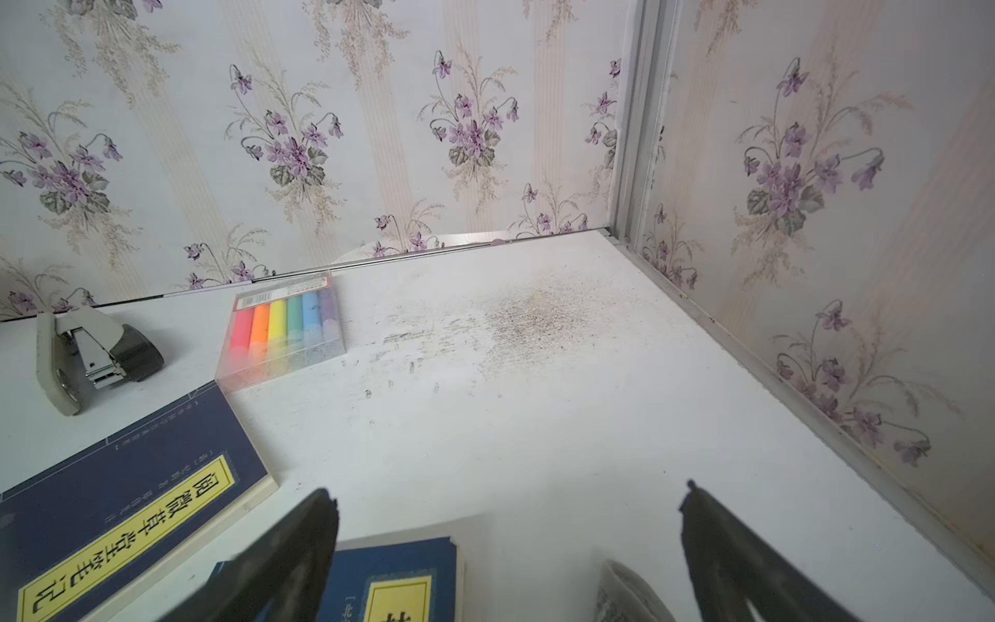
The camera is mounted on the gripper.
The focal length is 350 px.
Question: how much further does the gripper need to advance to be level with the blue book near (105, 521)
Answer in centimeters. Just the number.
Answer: 6.3

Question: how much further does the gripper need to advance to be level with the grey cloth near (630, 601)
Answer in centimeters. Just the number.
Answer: 2.4

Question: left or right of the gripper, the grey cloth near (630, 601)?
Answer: right

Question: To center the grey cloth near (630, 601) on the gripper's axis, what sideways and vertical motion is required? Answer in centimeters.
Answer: right 5.9 and down 9.3

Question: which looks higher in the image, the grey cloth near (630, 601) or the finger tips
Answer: the finger tips

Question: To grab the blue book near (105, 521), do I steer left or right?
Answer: left

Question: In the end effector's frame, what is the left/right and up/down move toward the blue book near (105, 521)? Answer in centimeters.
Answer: left 22.6 and down 10.2

